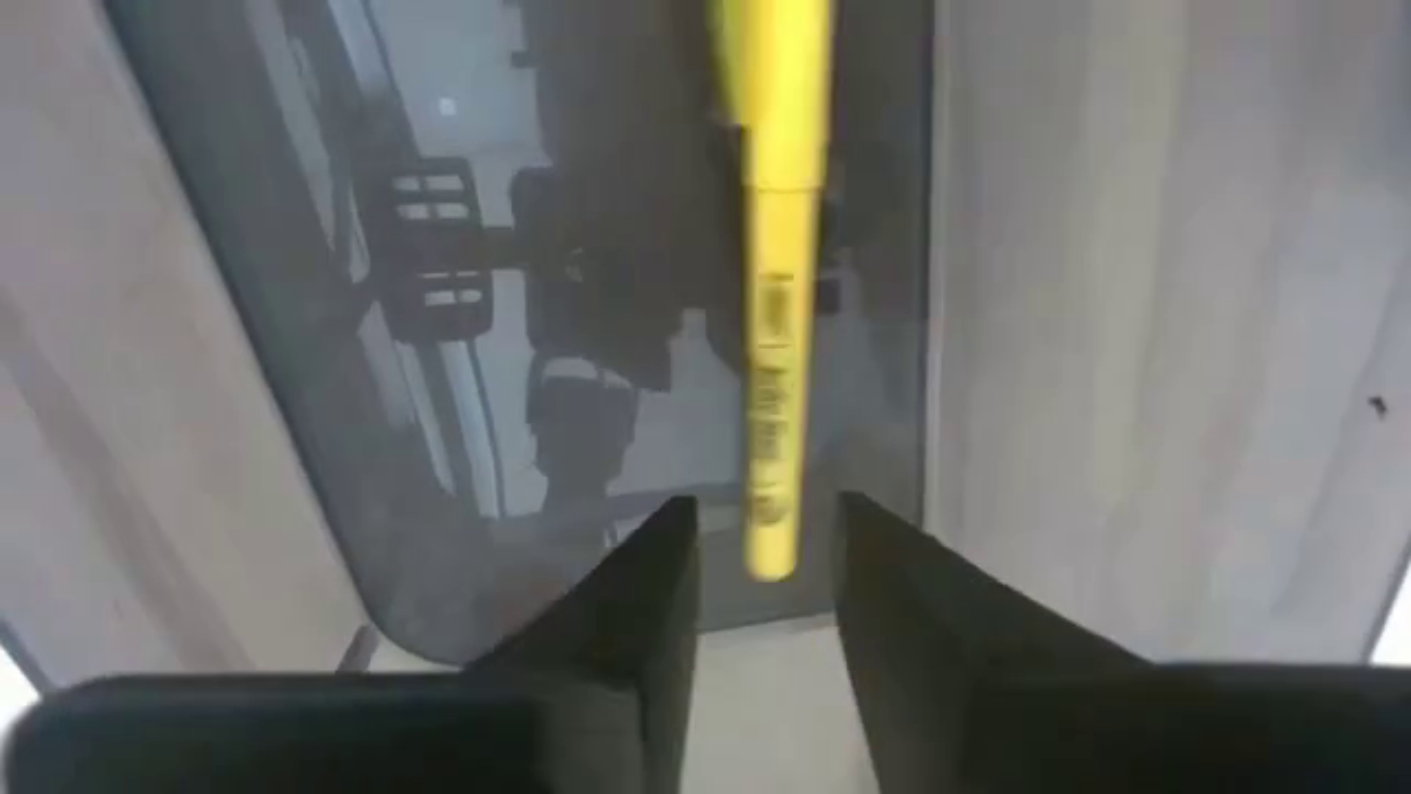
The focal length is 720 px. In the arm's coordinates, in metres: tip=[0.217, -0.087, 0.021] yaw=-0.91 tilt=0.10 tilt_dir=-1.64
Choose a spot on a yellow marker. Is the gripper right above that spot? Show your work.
Yellow marker: pixel (770, 331)
Where the gripper would land: (738, 421)
Offset right in the picture: about 0.002 m
Offset up in the picture: about 0.027 m
Picture right, in the arm's axes = (cos(yaw), sin(yaw)) = (cos(-0.91), sin(-0.91)) = (0.614, -0.790)
Picture up, in the arm's axes = (-sin(yaw), cos(yaw)) = (0.790, 0.614)
Move = offset right * picture right + offset up * picture up = 0.002 * (0.614, -0.790) + 0.027 * (0.790, 0.614) = (0.023, 0.015) m
Target = tip + move = (0.217, -0.087) + (0.023, 0.015) = (0.240, -0.072) m
Distance to move = sqrt(0.023^2 + 0.015^2) = 0.027 m
Lined up (within 0.02 m)? 0.027 >= 0.02, so no
